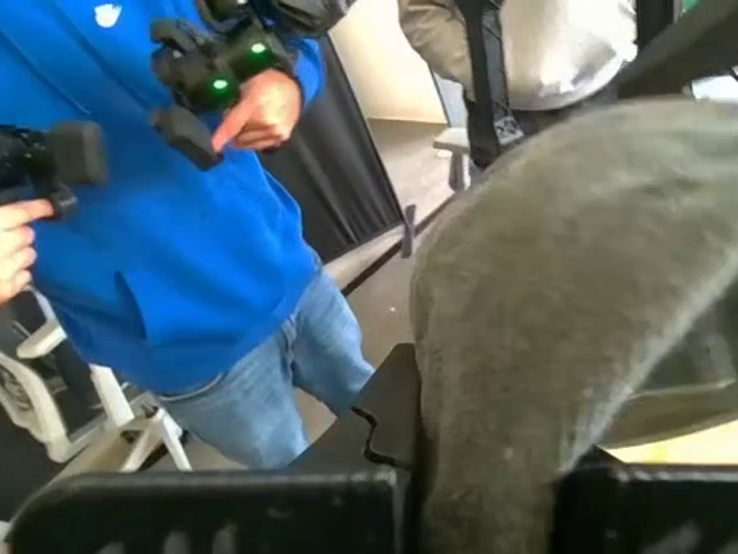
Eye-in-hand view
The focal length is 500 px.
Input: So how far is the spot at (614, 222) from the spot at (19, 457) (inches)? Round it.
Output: about 92 inches
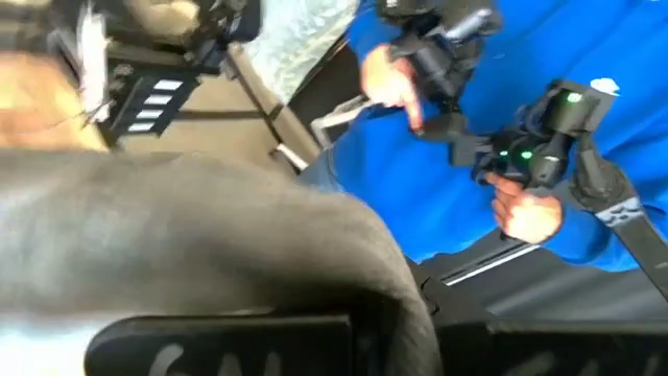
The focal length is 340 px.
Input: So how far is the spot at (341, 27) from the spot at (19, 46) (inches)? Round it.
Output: about 75 inches
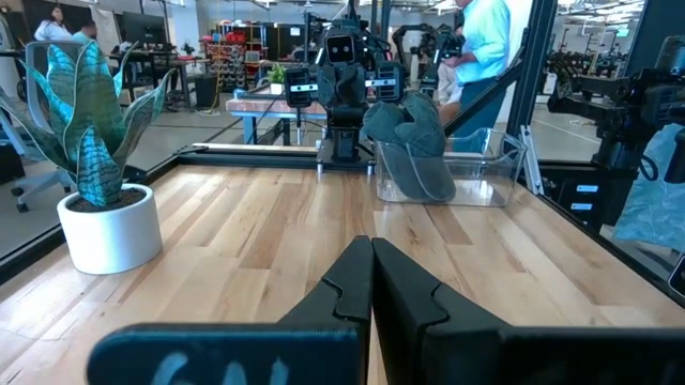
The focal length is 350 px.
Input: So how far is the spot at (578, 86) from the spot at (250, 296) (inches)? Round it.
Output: about 38 inches
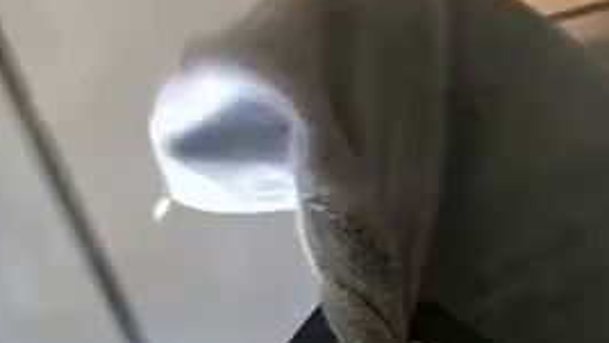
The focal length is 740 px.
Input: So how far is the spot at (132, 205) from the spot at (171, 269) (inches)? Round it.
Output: about 7 inches
